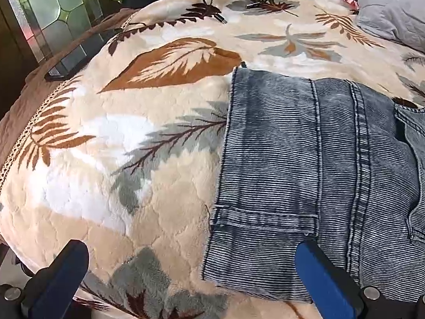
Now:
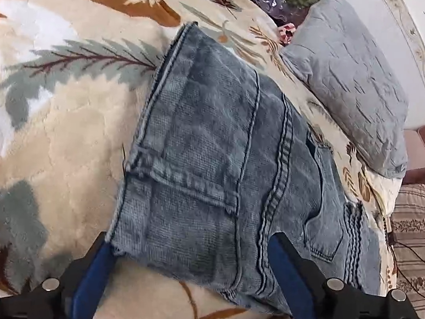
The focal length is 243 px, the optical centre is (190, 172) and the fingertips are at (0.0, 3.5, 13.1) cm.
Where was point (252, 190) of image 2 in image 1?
[334, 204]
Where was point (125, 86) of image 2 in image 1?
[205, 151]
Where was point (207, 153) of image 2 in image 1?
[278, 187]
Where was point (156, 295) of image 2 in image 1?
[263, 314]
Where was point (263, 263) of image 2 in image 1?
[352, 273]
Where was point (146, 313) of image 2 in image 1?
out of view
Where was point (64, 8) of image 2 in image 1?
[136, 106]
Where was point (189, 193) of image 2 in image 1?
[265, 229]
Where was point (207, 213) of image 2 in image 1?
[286, 240]
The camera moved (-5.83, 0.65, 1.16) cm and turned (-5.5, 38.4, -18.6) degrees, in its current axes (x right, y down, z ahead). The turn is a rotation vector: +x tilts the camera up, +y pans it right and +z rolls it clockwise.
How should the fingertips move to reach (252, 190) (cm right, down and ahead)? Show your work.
Match in image 1: (334, 204)
Lens distortion: too large to triangulate
Estimated depth ≈ 14.6 cm
Right of the camera = (x − centre x) × depth ÷ focal length = (252 − 190) × 14.6 ÷ 243 = 3.7 cm
Down from the camera = (y − centre y) × depth ÷ focal length = (190 − 172) × 14.6 ÷ 243 = 1.1 cm
From the fingertips = (right, down, depth) − fingertips = (3.7, 1.1, 14.6) − (0.0, 3.5, 13.1) = (3.7, -2.4, 1.5) cm
Between the fingers? no
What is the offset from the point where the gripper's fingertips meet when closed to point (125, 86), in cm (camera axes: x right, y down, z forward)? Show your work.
Match in image 1: (205, 151)
Lens distortion: small
Corrected for the turn = (205, 151) rotated by (5.5, -38.4, 18.6) degrees = (36, 96)
Disparity in x = 36 − 125 = -89 px
Pixels from centre = 36 − 190 = -154 px
Depth = (focal length × move right − pixels from centre × move ahead) ÷ disparity = (243 × (-5.83) − (-154) × 1.16) ÷ (-89) = (-1416.69 − (-178.64)) ÷ (-89) = -1238.05 ÷ (-89) = 13.9 cm
Right of the camera ≈ -4.0 cm
Down from the camera ≈ -5.3 cm
From the fingertips = (right, down, depth) − fingertips = (-4.0, -5.3, 13.9) − (0.0, 3.5, 13.1) = (-4.0, -8.8, 0.8) cm
Between the fingers? no
